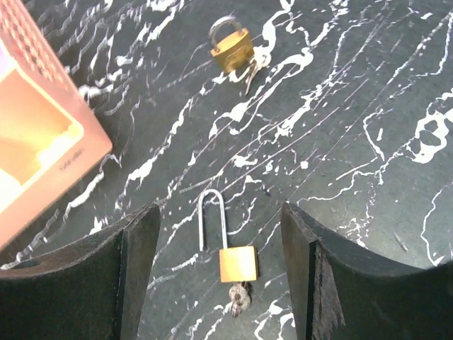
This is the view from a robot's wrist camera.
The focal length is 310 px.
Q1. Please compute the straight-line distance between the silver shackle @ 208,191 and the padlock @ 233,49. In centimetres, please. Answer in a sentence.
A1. The padlock @ 233,49 lies at a distance from the silver shackle @ 208,191 of about 12.9 cm.

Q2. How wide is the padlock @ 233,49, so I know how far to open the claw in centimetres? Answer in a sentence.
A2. The padlock @ 233,49 has a width of 3.8 cm.

